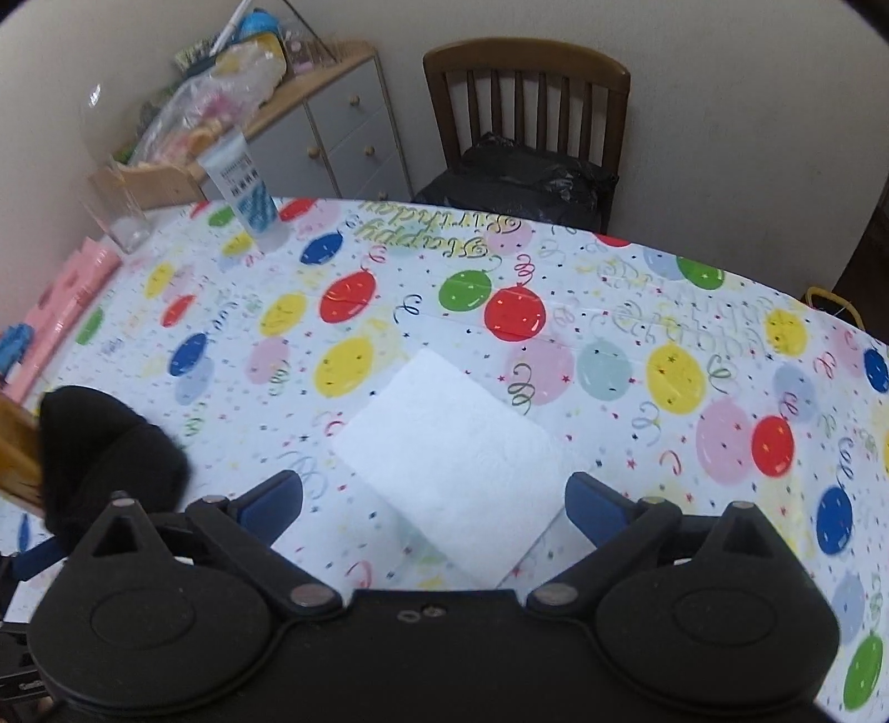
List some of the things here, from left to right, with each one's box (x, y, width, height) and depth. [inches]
clear drinking glass: [78, 164, 74, 90], 16.2 in
clear plastic bag: [129, 41, 157, 125], 19.5 in
white blue tube: [197, 129, 91, 125], 11.3 in
white wooden cabinet: [248, 56, 164, 145], 30.0 in
white paper napkin: [332, 350, 249, 237], 8.5 in
black plastic bag: [413, 133, 205, 98], 31.0 in
wooden chair: [423, 38, 208, 137], 25.4 in

